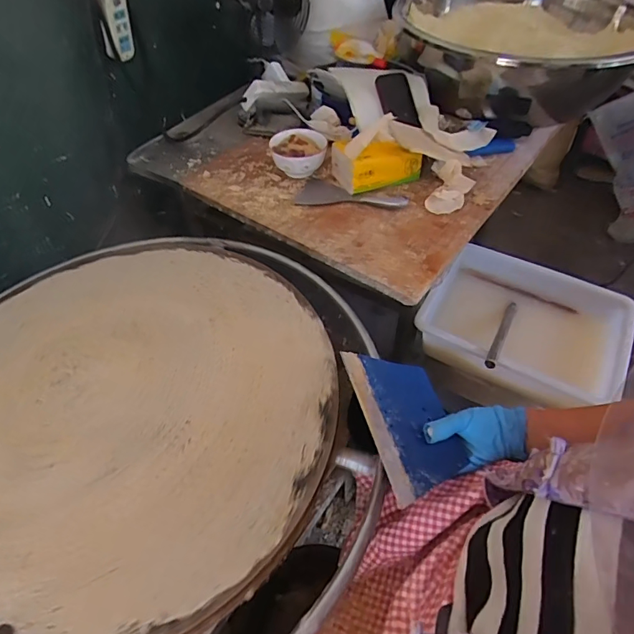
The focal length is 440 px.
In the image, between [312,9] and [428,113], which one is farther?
[312,9]

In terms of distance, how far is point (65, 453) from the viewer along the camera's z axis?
0.536m

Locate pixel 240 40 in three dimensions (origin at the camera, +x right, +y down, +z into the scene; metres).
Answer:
(-0.189, -0.687, 1.098)

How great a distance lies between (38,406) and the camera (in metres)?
0.579

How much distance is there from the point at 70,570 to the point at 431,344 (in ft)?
2.161

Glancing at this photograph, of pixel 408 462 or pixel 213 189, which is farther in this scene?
pixel 213 189

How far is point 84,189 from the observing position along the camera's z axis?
1.065 meters

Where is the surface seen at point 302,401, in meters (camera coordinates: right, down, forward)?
(-0.018, 0.109, 0.570)

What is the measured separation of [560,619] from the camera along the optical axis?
0.248 metres

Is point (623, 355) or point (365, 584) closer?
point (365, 584)

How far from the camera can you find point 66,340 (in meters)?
0.647

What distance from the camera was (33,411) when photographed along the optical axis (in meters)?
0.575

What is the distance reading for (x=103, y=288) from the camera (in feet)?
2.344

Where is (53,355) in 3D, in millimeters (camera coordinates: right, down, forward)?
(-375, 55, 630)

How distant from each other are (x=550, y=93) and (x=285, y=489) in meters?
0.936

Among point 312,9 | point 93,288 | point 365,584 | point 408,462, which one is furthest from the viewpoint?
point 312,9

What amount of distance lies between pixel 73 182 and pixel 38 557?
0.860 m

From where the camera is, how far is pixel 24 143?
3.059ft

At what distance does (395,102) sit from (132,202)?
0.709m

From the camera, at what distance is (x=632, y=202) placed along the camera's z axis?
4.743ft

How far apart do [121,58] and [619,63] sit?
1041mm

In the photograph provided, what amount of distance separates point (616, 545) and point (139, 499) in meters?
0.451

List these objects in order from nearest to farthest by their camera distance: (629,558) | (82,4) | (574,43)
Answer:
(629,558)
(82,4)
(574,43)
